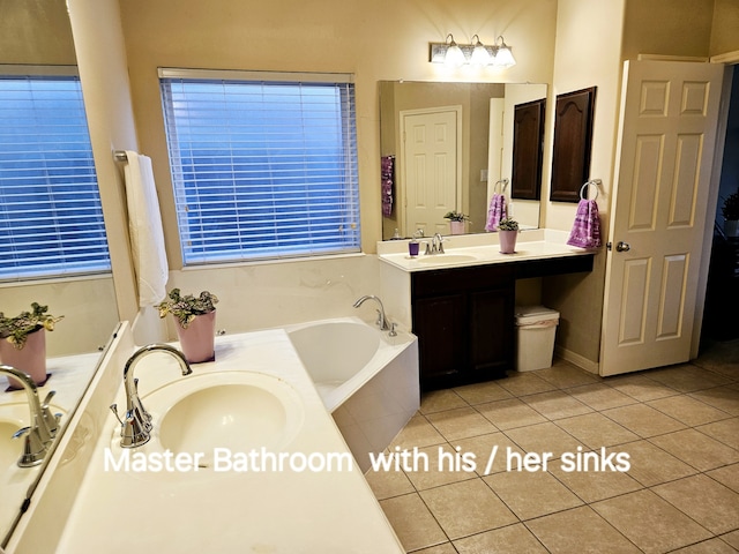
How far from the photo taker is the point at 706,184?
300 centimetres

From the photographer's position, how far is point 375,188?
3133mm

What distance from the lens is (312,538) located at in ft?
2.69

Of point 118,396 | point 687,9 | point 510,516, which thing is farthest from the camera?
point 687,9

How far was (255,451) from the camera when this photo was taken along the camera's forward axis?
109cm

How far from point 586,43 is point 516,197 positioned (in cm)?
109

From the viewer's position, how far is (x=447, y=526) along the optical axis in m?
1.87

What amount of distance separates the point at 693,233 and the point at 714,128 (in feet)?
2.22

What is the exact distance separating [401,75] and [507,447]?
237 centimetres

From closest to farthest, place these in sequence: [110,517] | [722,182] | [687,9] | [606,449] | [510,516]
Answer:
[110,517] → [510,516] → [606,449] → [687,9] → [722,182]

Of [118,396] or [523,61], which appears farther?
[523,61]

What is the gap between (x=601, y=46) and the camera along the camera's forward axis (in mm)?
2906

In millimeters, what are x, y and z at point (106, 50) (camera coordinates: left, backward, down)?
(1144, -1991, -988)

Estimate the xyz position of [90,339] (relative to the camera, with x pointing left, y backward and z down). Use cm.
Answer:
(80, -130, 18)

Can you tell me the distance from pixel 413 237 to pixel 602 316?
1388 millimetres

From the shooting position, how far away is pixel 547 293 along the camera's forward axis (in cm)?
363

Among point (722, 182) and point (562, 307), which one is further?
point (722, 182)

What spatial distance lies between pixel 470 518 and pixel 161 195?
7.84ft

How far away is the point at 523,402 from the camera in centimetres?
286

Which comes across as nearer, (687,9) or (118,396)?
(118,396)

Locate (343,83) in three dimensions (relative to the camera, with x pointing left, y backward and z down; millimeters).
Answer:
(167, -2938, -1242)

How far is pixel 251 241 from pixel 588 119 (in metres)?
2.36

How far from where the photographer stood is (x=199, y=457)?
3.88 ft
